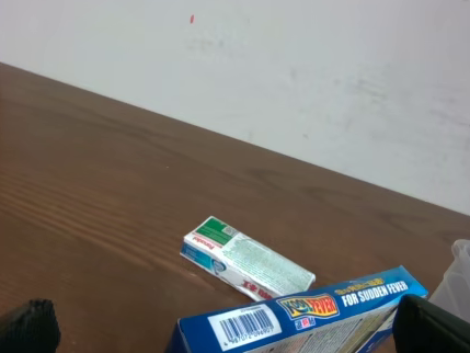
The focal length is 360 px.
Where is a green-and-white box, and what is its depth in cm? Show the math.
Pixel: (247, 260)
Edges: (233, 287), (259, 242)
Span in the image = √((259 − 233)² + (287 − 242)²) = 52 px
Real span ≈ 5.0 cm
Distance from the camera = focal length × real span / span in the image = 360 × 5.0 / 52 = 34.6 cm
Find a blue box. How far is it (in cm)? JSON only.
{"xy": [304, 337], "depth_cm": 18.3}
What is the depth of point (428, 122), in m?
0.543
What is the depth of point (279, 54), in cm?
54.8
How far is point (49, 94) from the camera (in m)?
0.592
